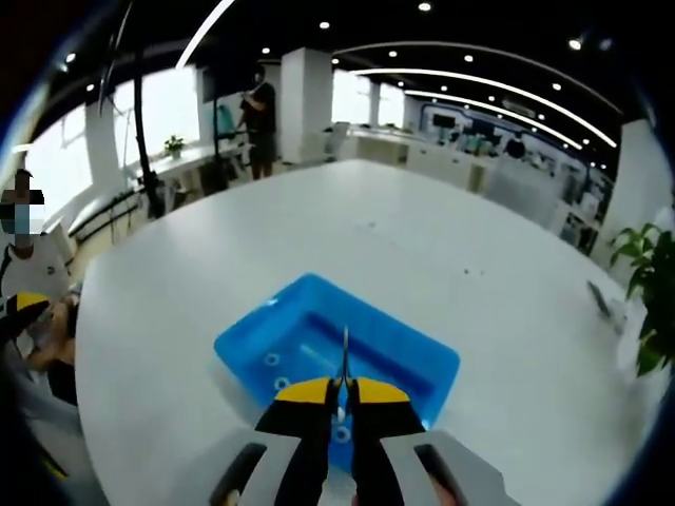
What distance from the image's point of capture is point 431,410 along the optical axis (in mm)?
126

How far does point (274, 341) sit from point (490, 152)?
5.04 m

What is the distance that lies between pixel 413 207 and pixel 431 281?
0.28 meters

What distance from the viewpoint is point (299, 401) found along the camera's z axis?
0.261 feet

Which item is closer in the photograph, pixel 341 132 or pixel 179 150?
pixel 341 132

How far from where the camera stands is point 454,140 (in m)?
3.46

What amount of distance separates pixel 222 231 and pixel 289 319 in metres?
0.29

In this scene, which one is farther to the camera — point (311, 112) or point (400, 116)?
point (400, 116)

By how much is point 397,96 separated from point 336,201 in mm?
5520

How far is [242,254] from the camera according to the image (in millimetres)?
341

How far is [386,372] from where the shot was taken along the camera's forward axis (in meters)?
0.20

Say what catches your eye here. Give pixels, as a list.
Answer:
- tweezers [345,353]

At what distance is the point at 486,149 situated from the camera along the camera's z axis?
332.0 cm

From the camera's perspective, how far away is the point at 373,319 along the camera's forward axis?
0.641 feet

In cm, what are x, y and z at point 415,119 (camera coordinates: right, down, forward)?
(180.4, -362.7, 430.6)

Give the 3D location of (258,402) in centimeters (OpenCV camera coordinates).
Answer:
(-7.4, 12.0, 16.6)

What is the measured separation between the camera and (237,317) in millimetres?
241

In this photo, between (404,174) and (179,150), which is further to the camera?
(179,150)
